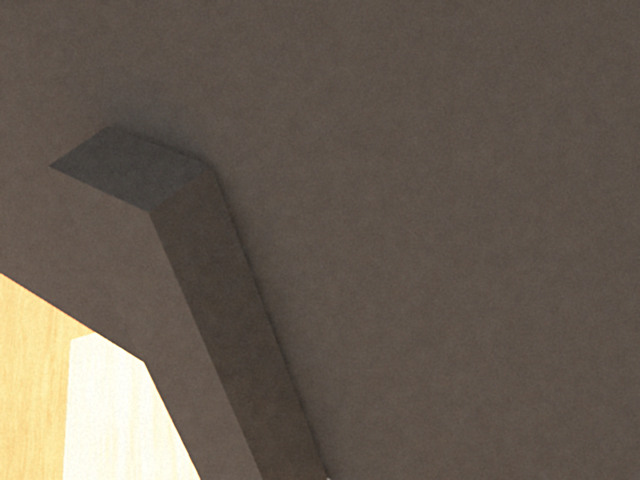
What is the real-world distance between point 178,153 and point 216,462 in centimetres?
13.6

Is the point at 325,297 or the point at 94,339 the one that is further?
the point at 94,339

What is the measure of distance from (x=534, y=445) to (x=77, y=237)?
23.6cm

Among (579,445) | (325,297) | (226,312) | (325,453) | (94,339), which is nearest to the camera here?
(579,445)

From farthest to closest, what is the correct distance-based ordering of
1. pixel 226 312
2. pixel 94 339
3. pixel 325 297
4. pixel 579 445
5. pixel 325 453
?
pixel 94 339 > pixel 325 453 > pixel 226 312 > pixel 325 297 > pixel 579 445

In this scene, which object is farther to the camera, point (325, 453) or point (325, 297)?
point (325, 453)

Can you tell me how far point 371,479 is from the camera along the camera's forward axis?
0.375 metres

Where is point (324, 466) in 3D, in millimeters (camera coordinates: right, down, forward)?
(2, 86, 400)

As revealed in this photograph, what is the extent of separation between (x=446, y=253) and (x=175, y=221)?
0.301 feet

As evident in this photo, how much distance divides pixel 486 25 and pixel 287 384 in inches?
7.71

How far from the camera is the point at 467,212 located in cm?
24.0

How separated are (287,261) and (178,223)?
0.035 metres

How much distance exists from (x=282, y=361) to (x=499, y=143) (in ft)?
0.541

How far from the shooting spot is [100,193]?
32.0 centimetres

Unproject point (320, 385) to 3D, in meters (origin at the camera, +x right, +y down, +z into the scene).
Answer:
(0.000, 0.049, 0.357)

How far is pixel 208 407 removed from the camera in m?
0.369

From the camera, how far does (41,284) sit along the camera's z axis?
1.729 ft

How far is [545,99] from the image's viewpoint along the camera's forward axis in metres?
0.201

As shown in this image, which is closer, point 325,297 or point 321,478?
point 325,297

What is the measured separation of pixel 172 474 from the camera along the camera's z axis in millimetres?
604

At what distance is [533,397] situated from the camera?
0.267 m

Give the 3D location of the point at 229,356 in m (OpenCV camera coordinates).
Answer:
(-0.030, 0.038, 0.343)

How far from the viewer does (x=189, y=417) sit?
39.1 centimetres
